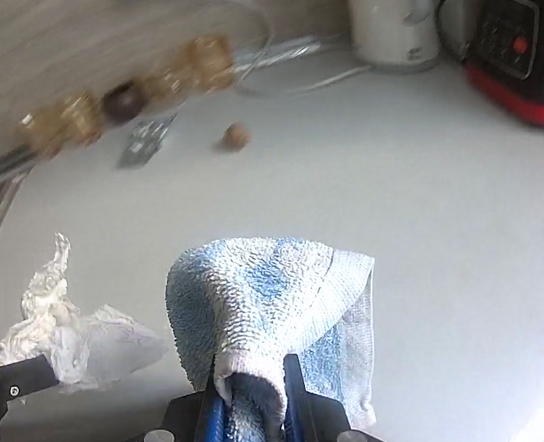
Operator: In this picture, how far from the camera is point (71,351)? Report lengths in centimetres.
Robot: 17.3 centimetres
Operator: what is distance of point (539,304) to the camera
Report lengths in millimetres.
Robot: 244 millimetres
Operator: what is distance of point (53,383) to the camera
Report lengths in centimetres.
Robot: 16.7 centimetres
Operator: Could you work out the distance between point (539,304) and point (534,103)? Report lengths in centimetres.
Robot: 27.3 centimetres
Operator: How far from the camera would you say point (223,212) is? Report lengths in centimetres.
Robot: 40.0 centimetres
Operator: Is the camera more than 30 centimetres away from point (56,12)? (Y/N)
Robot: Y
